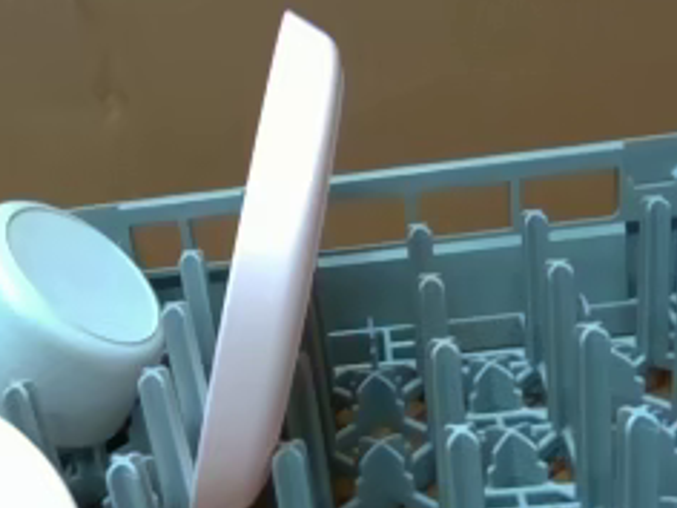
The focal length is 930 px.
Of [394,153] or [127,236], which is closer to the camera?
[127,236]

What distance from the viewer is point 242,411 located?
0.855ft

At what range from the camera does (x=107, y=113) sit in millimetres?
599

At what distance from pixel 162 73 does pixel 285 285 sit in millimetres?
368

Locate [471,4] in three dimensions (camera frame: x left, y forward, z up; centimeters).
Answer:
(-7.8, 56.8, 14.8)

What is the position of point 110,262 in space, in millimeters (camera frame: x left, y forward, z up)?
(106, 425, -4)

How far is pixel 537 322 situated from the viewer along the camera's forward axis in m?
0.466

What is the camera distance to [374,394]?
1.399 feet

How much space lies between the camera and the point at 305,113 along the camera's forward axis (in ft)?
0.881

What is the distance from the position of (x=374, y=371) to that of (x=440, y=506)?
76mm

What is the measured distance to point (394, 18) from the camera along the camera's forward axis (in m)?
0.572

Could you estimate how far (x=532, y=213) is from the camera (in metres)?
0.463

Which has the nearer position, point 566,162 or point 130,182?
point 566,162

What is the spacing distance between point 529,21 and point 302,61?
325mm

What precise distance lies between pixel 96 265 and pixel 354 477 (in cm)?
14.8

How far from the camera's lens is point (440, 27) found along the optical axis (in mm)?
574

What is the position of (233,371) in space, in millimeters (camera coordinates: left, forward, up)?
(30, 258, -33)

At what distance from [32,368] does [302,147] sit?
0.164 metres

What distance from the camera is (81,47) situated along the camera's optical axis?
58.2 centimetres

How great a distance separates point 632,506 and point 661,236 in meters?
0.208
